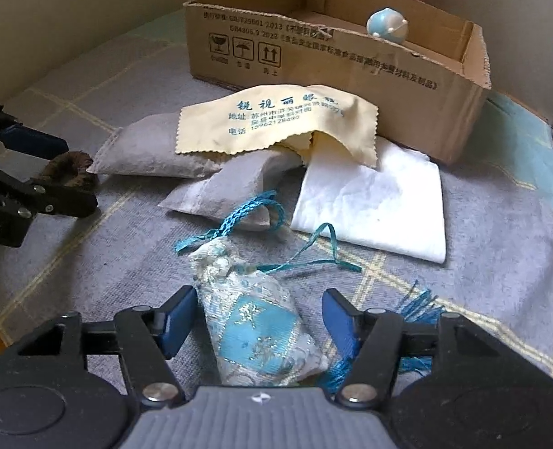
From the lens, the pale blue embroidered pouch @ (261, 336) is about 12 cm away.
From the pale blue embroidered pouch @ (261, 336) to the yellow printed cloth @ (277, 119) it is 14 cm.
Comparing the point at (259, 398) with the white cloth @ (376, 205), the nearer to the camera is the point at (259, 398).
From the viewpoint of this photo, the yellow printed cloth @ (277, 119) is 21 cm away.
The z-distance from the camera to the point at (202, 325) is 15 cm.
The point at (514, 274) has a depth from the camera of 19 cm.
The scene depth at the point at (472, 202) is 22 cm.
